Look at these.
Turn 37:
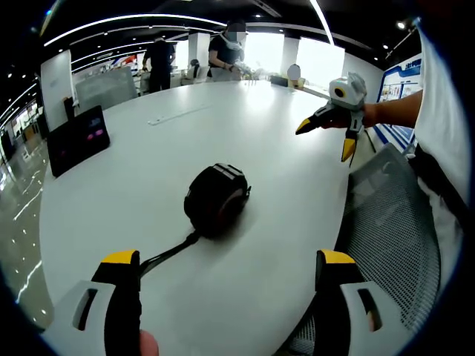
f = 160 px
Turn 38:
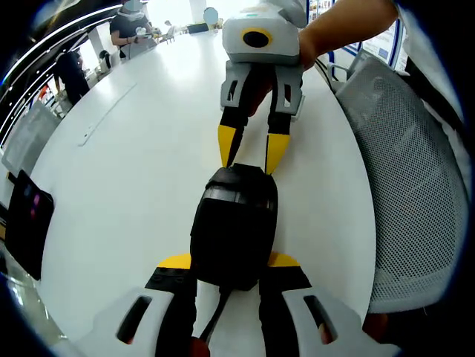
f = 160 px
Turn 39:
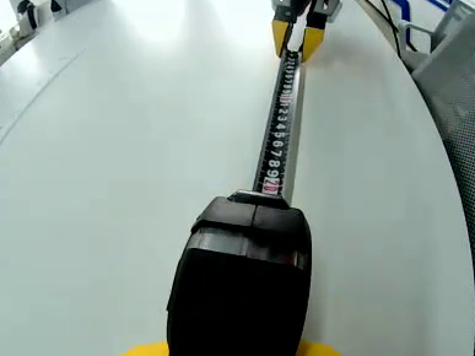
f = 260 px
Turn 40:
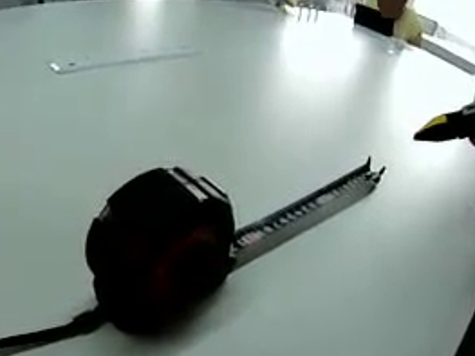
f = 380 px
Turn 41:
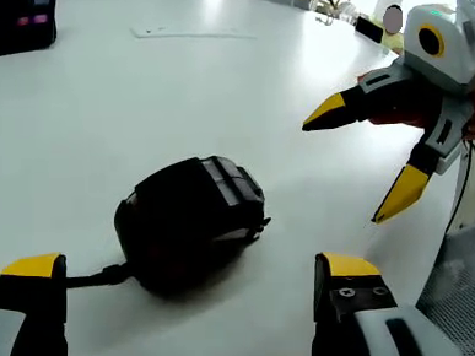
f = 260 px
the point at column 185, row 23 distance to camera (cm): 53.6
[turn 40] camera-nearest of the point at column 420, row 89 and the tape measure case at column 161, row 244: tape measure case at column 161, row 244
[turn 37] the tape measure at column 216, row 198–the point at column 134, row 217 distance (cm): 15.7
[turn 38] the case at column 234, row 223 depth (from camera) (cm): 7.2
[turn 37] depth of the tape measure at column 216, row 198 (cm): 16.6
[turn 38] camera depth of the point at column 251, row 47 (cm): 11.2
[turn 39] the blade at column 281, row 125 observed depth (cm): 21.7
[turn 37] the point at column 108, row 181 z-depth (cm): 26.5
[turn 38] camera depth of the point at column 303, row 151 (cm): 20.3
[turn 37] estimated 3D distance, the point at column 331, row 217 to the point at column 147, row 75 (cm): 327.3
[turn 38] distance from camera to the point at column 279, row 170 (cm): 19.0
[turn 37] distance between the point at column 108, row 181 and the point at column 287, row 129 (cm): 56.1
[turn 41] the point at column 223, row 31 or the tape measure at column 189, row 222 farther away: point at column 223, row 31
